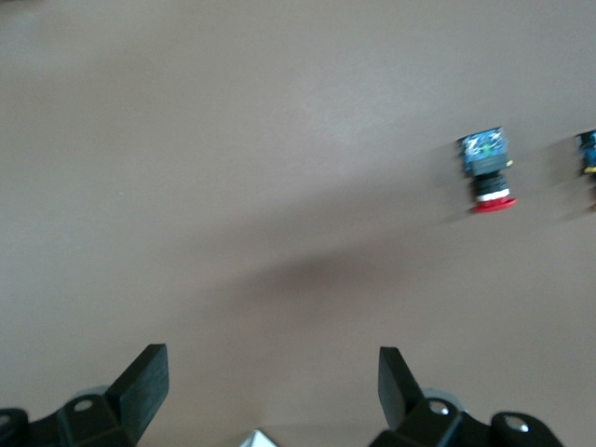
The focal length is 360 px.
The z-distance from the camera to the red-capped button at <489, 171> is 34.4 centimetres.
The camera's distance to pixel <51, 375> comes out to 47.4 centimetres.
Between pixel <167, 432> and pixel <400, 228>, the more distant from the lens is pixel <167, 432>.
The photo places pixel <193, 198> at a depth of 41.0 centimetres.
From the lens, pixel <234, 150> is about 39.5 centimetres away.
